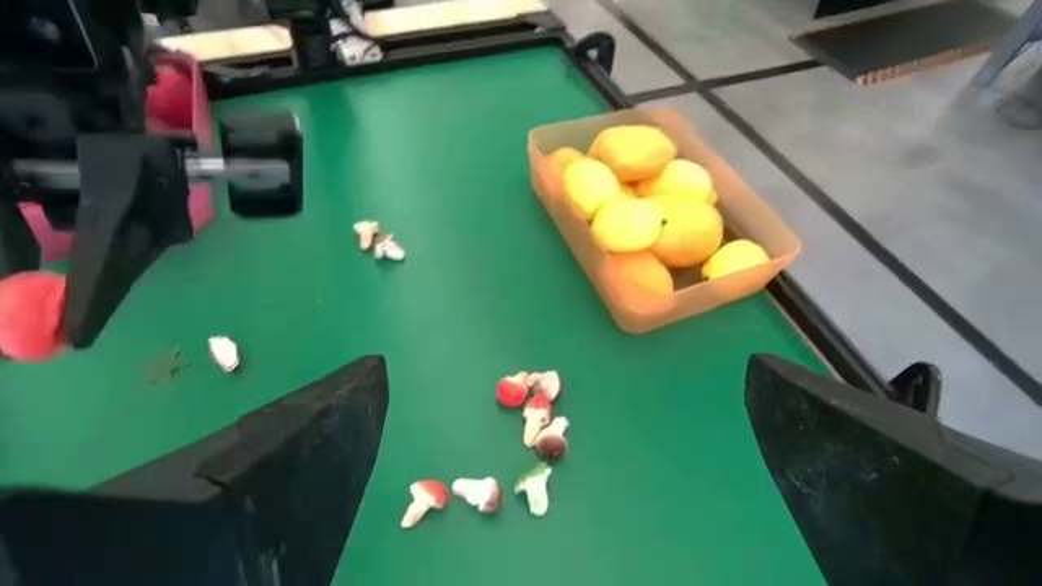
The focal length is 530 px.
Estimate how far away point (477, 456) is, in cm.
42.5
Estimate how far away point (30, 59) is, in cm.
19.8
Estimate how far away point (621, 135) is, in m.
0.55
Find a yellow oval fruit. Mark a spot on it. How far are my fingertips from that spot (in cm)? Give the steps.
Where the fingertips would meet: at (571, 382), depth ≈ 10.9 cm
Yellow oval fruit: at (627, 220), depth ≈ 47.6 cm
Forward = object depth - fingertip depth = 47.6 - 10.9 = 36.7 cm
Right of the fingertips ≈ 8.6 cm
Down from the fingertips ≈ -8.2 cm
Straight-line distance = √(forward² + right² + down²) = √(36.7² + 8.6² + (-8.2)²) = 38.6 cm
